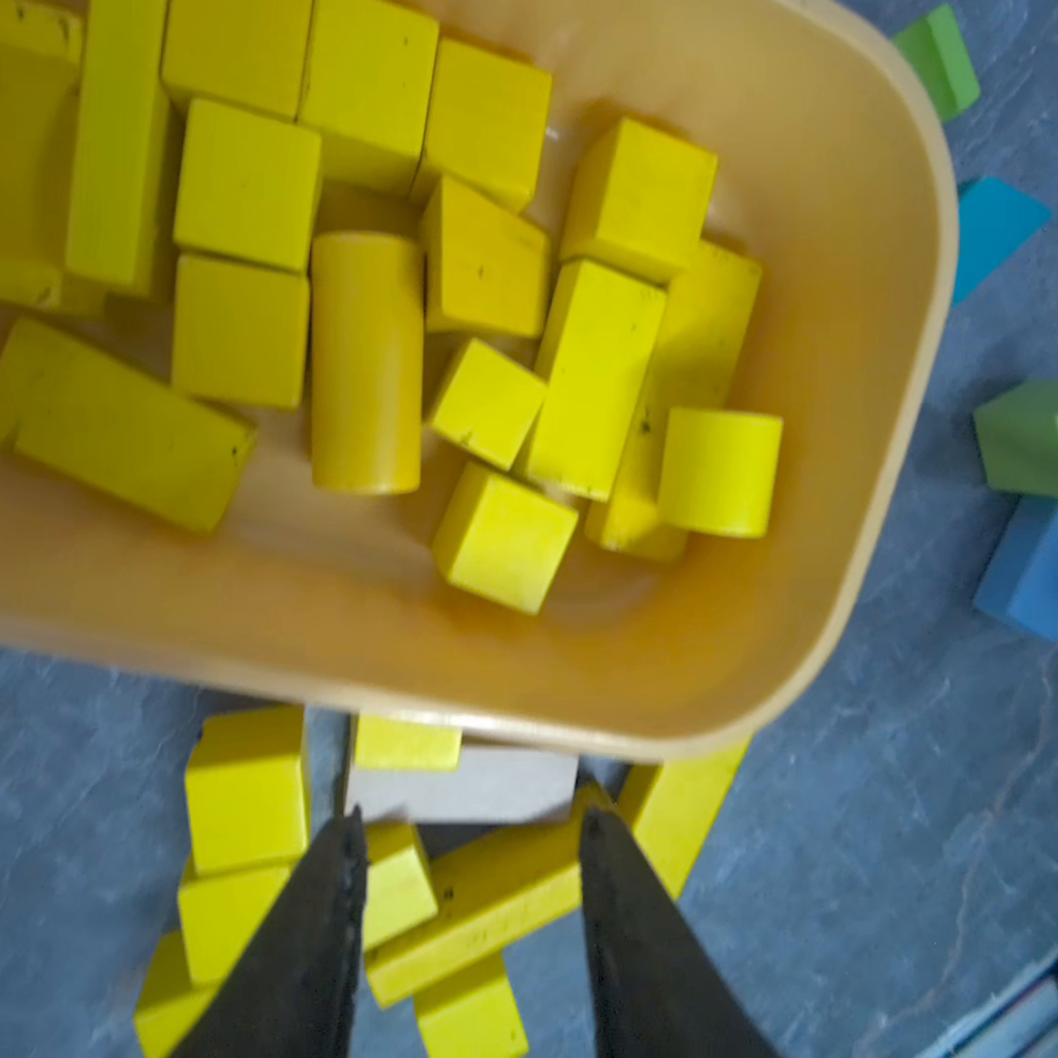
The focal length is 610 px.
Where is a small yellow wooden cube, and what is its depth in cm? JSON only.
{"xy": [491, 93], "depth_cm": 15.0}
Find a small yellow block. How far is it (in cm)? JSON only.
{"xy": [370, 47], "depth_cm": 14.2}
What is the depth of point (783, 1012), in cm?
25.6
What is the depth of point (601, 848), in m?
0.084
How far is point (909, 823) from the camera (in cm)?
25.6
